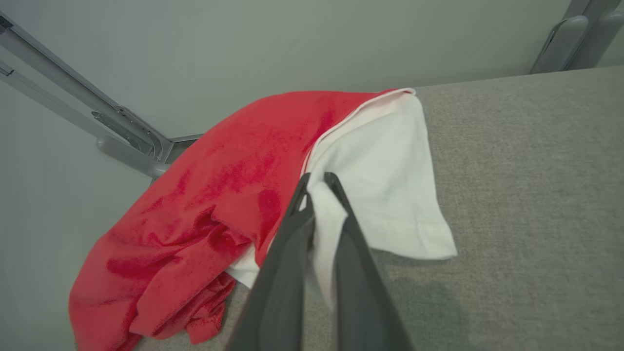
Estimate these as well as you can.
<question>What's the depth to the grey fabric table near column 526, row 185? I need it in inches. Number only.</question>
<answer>5.2</answer>
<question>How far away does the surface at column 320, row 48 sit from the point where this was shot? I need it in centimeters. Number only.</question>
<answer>44.5</answer>
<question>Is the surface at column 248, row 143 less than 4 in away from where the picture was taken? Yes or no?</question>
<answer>No.</answer>
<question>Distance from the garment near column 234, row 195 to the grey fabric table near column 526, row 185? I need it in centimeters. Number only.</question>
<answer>17.9</answer>
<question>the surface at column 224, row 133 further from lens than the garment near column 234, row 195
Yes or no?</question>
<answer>Yes.</answer>
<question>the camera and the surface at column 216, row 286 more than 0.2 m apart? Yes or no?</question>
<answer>No.</answer>
